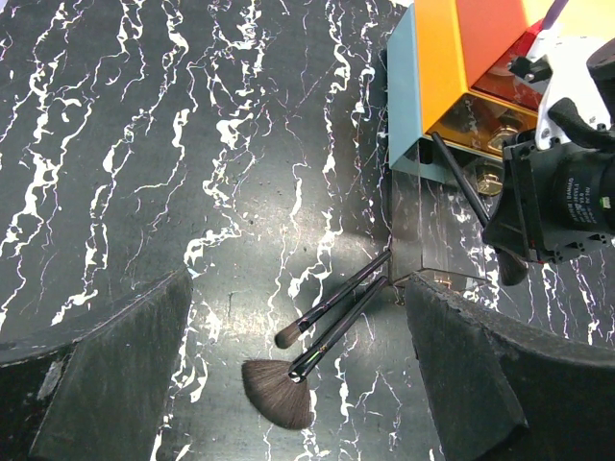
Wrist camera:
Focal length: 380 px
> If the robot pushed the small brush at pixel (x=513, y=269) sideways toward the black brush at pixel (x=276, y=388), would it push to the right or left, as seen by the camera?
Left
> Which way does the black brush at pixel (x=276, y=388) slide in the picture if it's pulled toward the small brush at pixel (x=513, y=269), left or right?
Right
